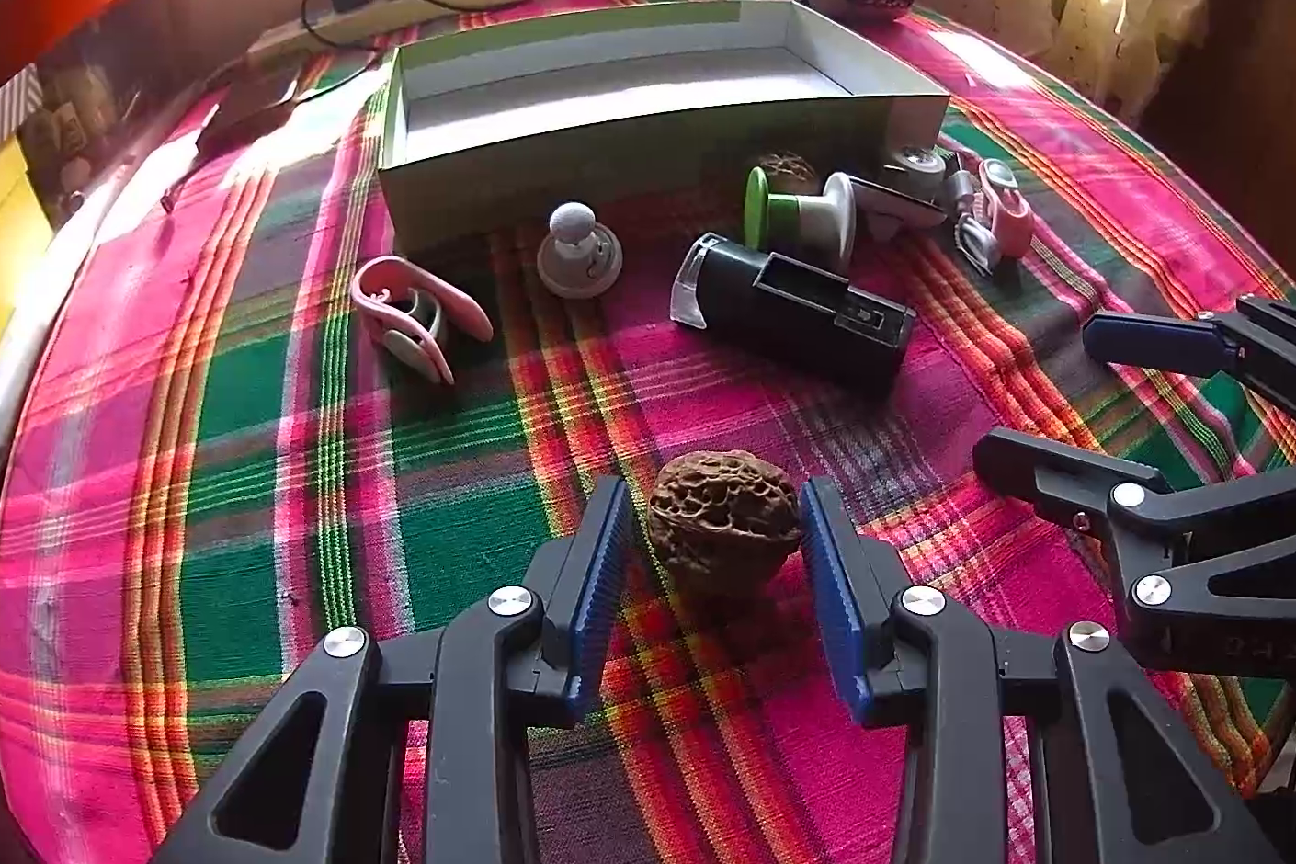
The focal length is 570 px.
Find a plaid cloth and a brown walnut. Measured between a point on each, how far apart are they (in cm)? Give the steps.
Plaid cloth: at (240, 448), depth ≈ 12.4 cm
Brown walnut: at (724, 514), depth ≈ 10.8 cm
Difference across the image ≈ 14.3 cm
Depth difference = 12.4 - 10.8 = 1.6 cm
Total distance = √(difference across the image² + depth difference²) = √(14.3² + 1.6²) = 14.4 cm
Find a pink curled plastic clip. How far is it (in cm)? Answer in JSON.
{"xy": [388, 282], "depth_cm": 15.2}
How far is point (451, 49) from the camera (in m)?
0.250
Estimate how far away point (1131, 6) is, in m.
0.545
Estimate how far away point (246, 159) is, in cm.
22.6
